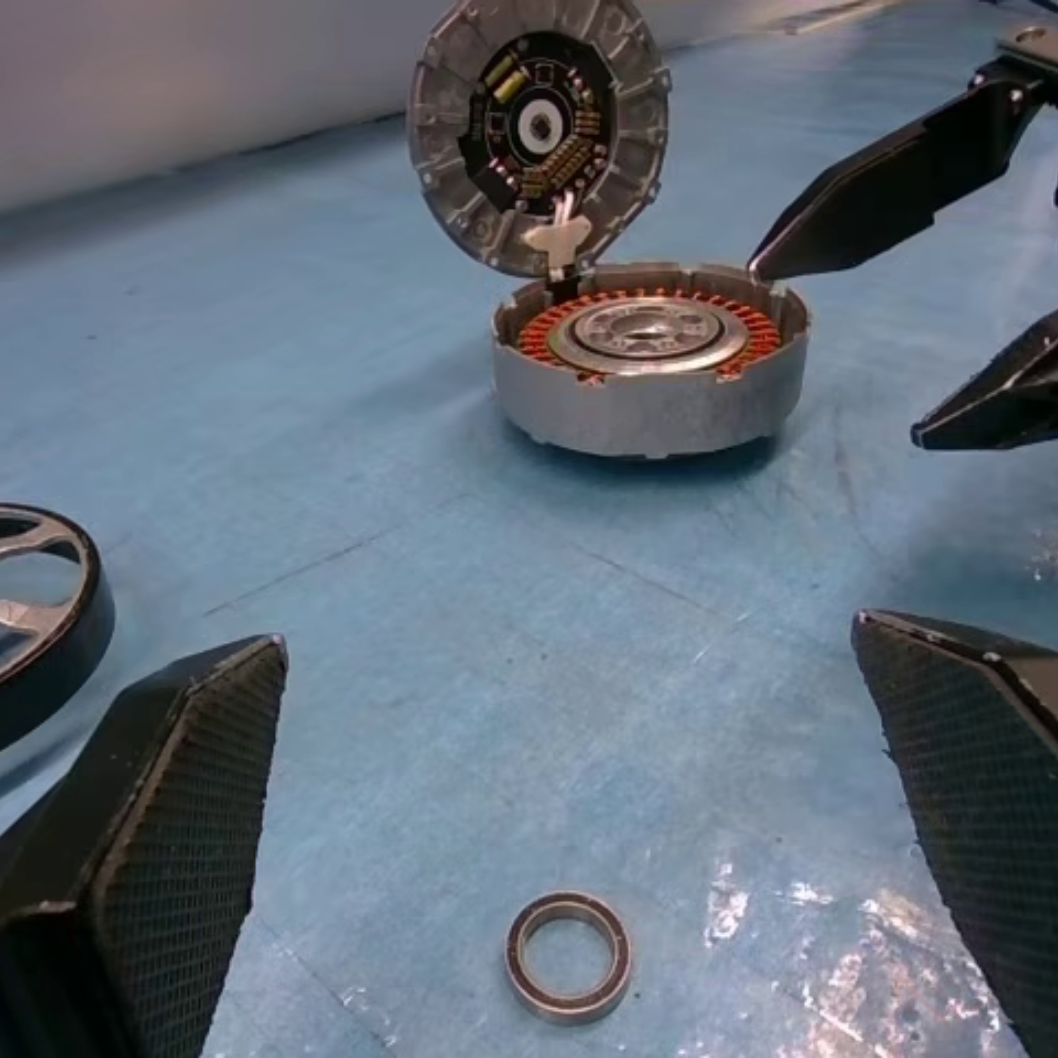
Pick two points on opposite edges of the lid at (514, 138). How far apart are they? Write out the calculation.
True size ≈ 8.1 cm
Opposite edges: (408, 138), (666, 138)
Apparent size = 666 - 408 = 258 px
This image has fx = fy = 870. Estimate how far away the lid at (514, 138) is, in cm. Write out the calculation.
Depth = focal length * true size / apparent size = 870 * 8.1 / 258 = 27.3 cm
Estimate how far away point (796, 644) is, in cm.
19.8
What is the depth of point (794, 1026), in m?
0.134
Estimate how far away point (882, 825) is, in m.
0.160
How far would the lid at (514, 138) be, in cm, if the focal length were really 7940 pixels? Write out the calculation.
Depth = focal length * true size / apparent size = 7940 * 8.1 / 258 = 249.3 cm
